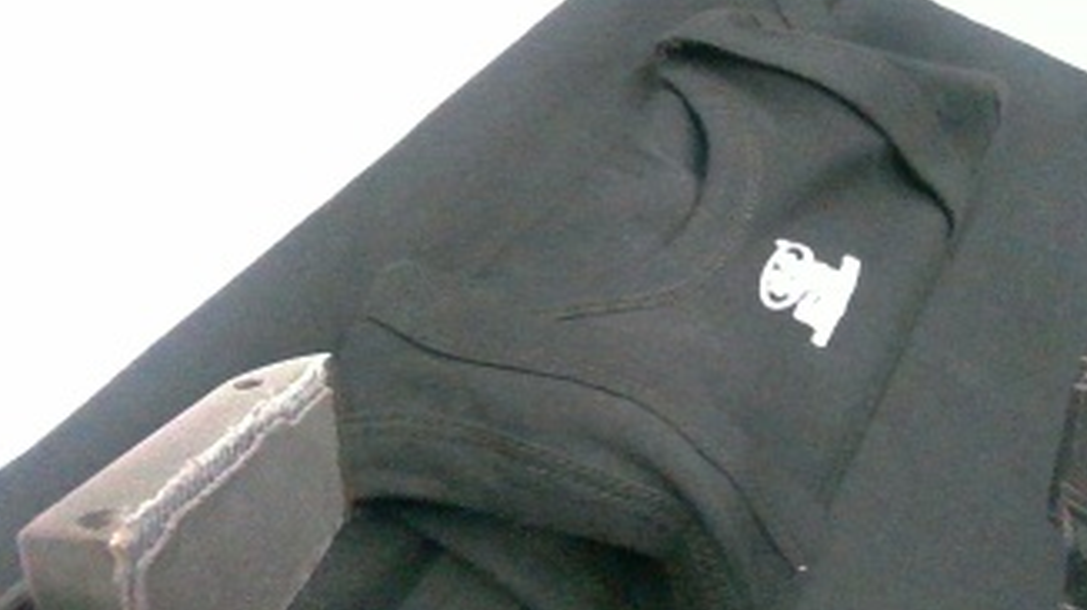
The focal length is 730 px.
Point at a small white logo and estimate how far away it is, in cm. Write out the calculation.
Location: (801, 285)
Edge pixels: (765, 267), (846, 307)
Span in the image = sqrt((846 - 765)^2 + (307 - 267)^2) = 90 px
Actual span ≈ 2.6 cm
Distance from the camera = focal length * actual span / span in the image = 730 * 2.6 / 90 = 21.1 cm
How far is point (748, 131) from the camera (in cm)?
21.6
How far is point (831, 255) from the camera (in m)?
0.212
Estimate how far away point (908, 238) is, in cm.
22.2
